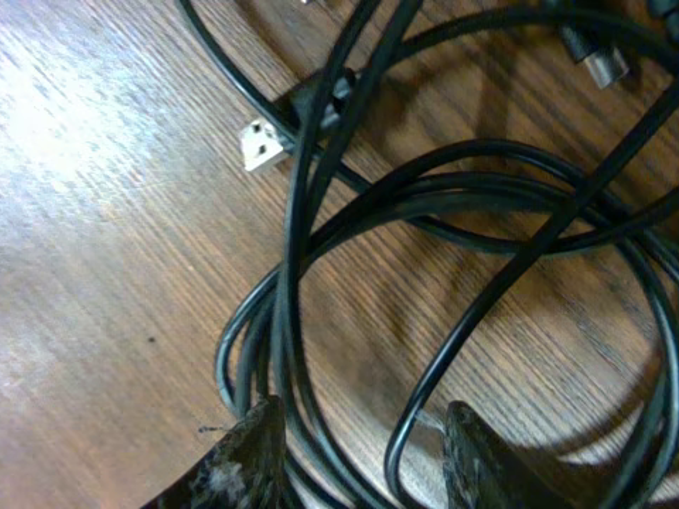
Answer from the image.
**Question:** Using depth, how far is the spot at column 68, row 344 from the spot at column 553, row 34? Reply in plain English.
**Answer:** The distance from the spot at column 68, row 344 to the spot at column 553, row 34 is 174 millimeters.

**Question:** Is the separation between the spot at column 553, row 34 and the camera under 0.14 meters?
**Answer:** yes

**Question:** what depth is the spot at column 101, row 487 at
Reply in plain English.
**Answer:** The depth of the spot at column 101, row 487 is 173 millimeters.

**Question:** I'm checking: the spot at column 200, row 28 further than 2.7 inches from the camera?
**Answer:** yes

